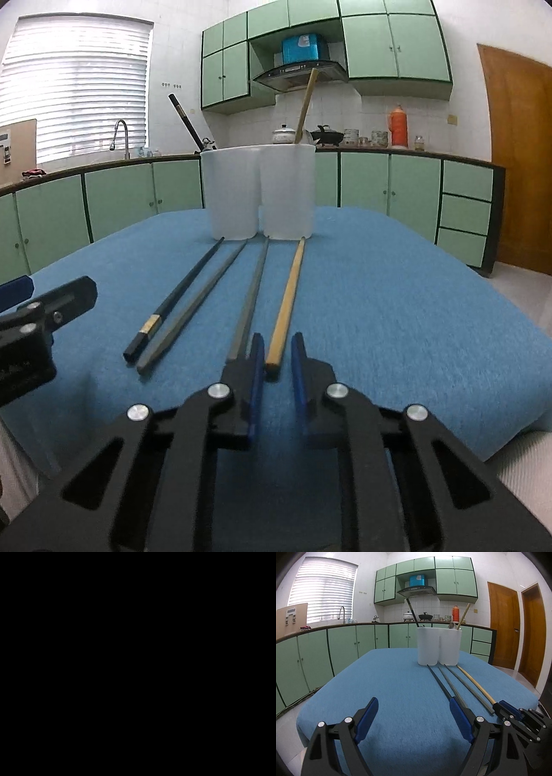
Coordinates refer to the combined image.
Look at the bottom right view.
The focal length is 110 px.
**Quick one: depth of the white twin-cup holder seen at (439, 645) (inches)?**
about 13 inches

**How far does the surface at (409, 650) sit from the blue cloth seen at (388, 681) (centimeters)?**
about 36 centimeters

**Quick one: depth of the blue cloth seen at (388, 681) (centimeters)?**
about 24 centimeters

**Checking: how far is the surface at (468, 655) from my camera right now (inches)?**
about 20 inches

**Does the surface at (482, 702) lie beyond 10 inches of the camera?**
no

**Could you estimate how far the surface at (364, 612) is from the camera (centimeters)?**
about 195 centimeters

